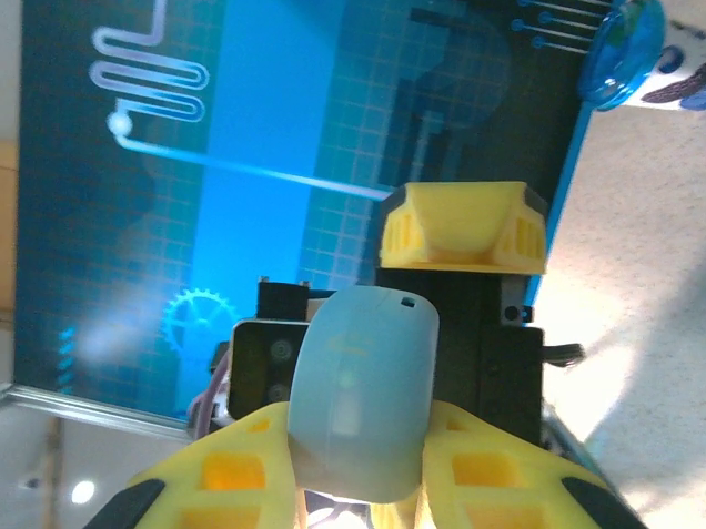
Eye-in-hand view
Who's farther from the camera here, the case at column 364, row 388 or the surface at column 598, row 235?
surface at column 598, row 235

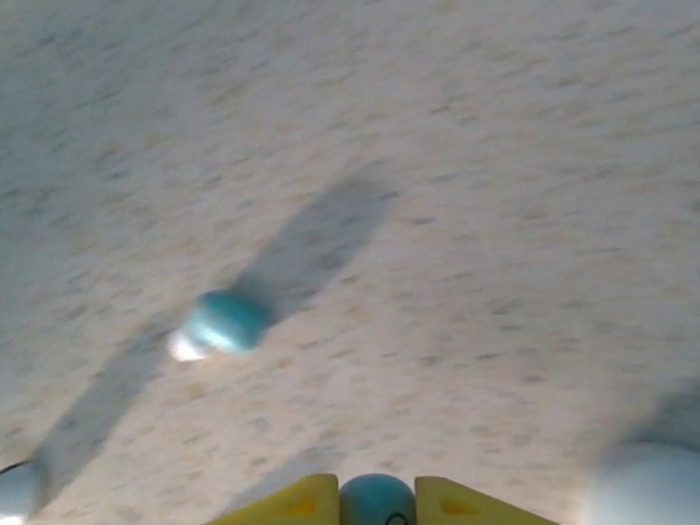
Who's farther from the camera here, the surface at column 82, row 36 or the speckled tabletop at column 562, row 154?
surface at column 82, row 36

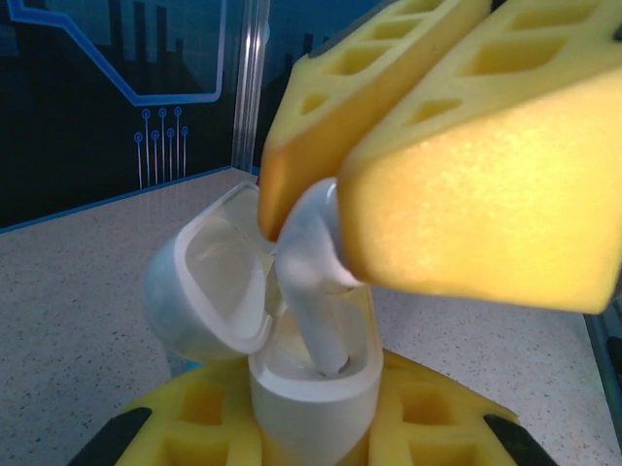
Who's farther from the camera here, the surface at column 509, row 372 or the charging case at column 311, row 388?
surface at column 509, row 372

